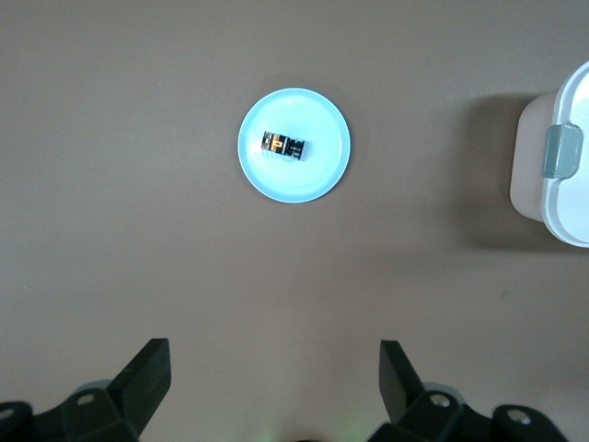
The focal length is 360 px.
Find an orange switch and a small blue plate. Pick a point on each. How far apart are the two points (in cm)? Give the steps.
Orange switch: pixel (283, 145), depth ~ 56.6 cm
Small blue plate: pixel (308, 179), depth ~ 60.3 cm
Gap in the image plane ~ 6.3 cm
Depth gap = 60.3 - 56.6 = 3.7 cm
Distance = sqrt(gap in the image plane**2 + depth gap**2) = sqrt(6.3**2 + 3.7**2) = 7.3 cm
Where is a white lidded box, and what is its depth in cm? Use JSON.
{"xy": [562, 198], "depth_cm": 44.1}
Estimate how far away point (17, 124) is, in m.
0.62
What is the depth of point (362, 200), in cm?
60.9
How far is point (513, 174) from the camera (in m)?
0.57
